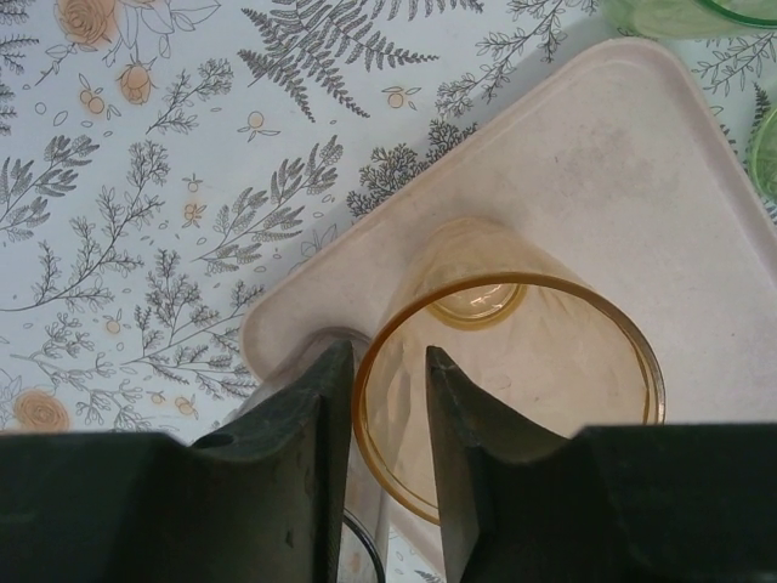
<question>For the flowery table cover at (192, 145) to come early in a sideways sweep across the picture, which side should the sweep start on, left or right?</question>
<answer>Left</answer>
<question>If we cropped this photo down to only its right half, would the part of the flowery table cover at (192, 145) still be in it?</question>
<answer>No</answer>
